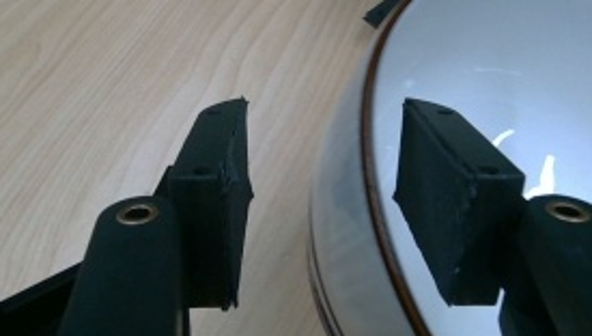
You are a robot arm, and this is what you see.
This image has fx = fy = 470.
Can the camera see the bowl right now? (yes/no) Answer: Yes.
